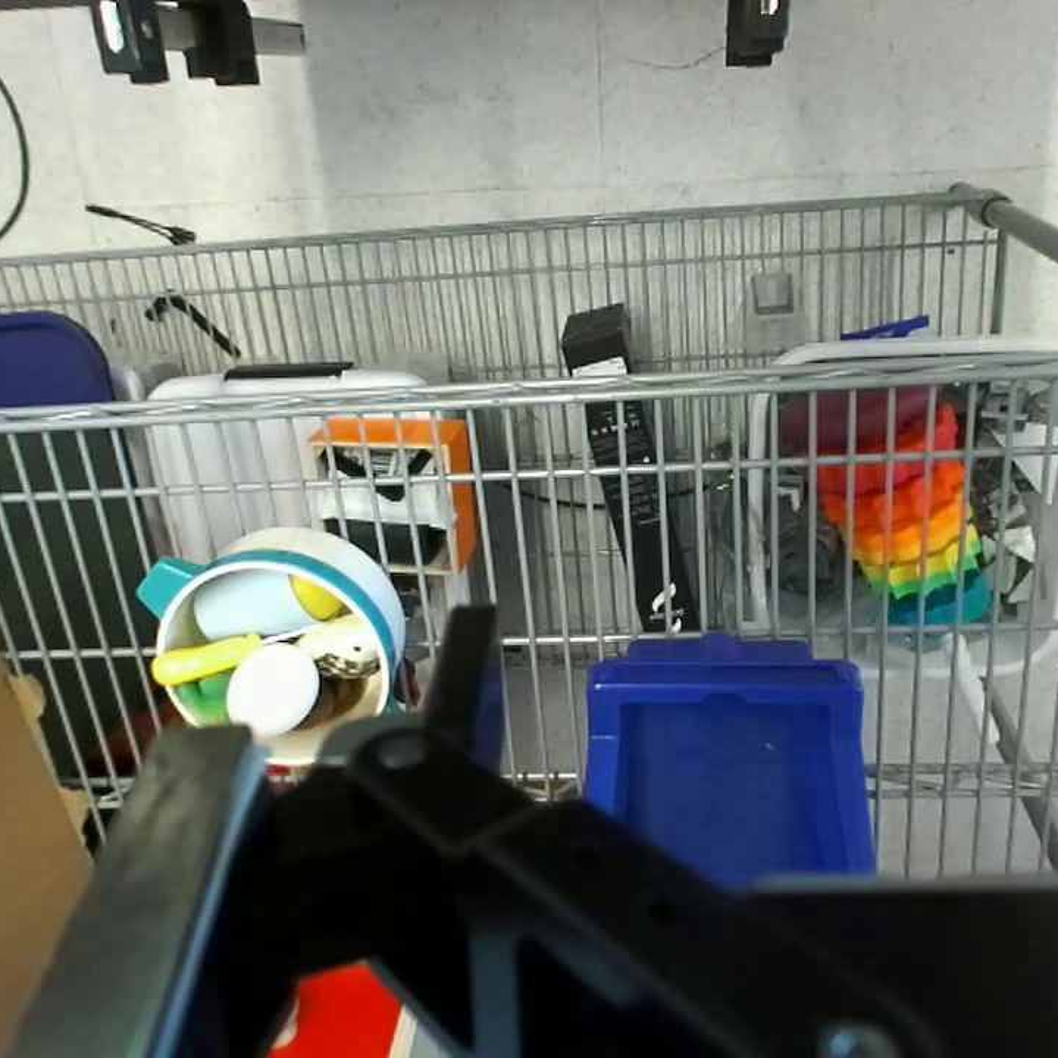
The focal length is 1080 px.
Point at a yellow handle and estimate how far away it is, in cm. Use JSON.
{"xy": [190, 663], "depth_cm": 56.4}
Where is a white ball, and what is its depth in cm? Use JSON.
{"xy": [275, 678], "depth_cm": 55.3}
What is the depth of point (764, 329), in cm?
113.3
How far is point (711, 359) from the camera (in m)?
1.198
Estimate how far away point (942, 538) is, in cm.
96.1
